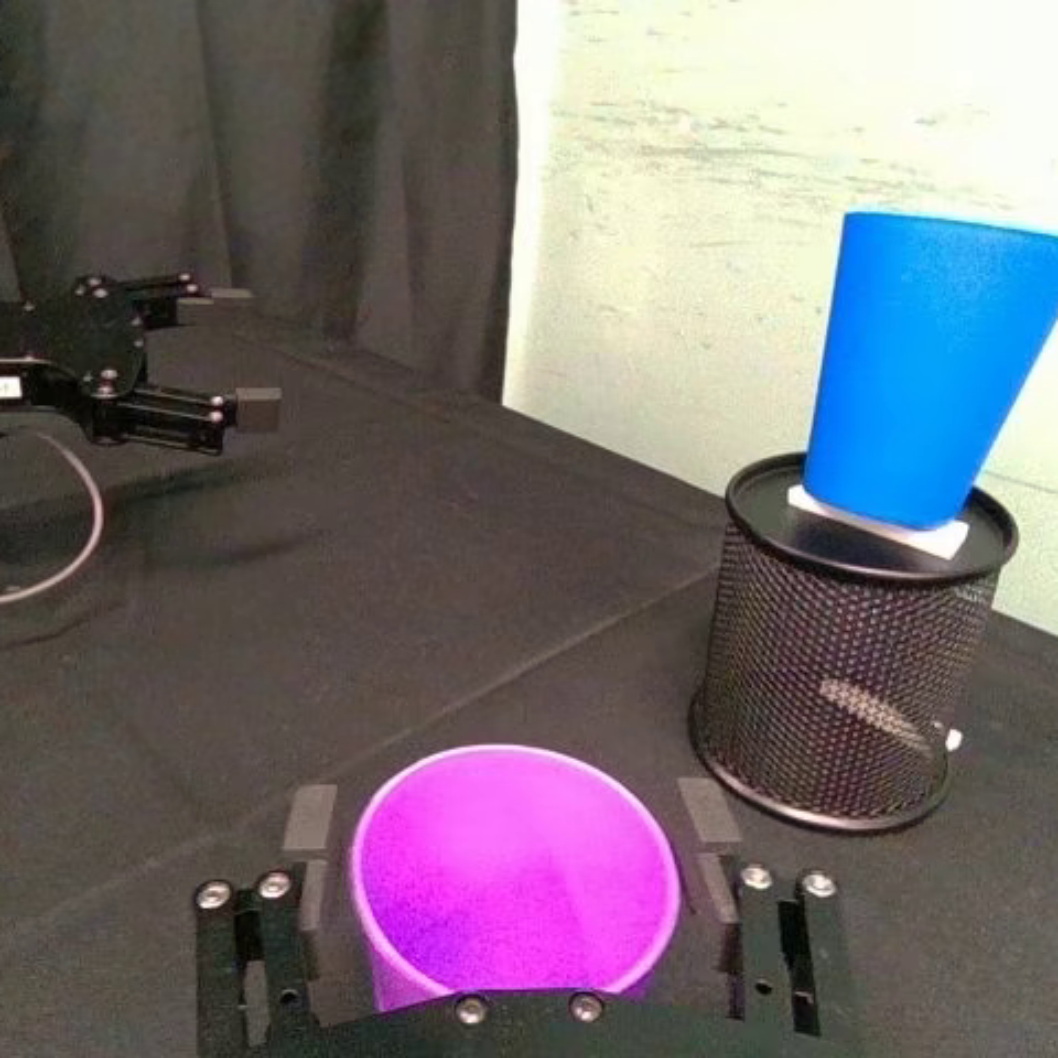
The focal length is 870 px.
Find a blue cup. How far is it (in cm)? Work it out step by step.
Location: (929, 364)
Edges: (921, 527), (969, 224)
Span in the image = √((969 − 921)² + (527 − 224)²) = 307 px
Real span ≈ 8.2 cm
Distance from the camera = focal length × real span / span in the image = 870 × 8.2 / 307 = 23.2 cm
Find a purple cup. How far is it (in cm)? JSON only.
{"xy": [514, 871], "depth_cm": 17.1}
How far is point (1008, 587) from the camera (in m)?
0.675
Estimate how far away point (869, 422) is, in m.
0.243
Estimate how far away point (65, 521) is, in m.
0.464
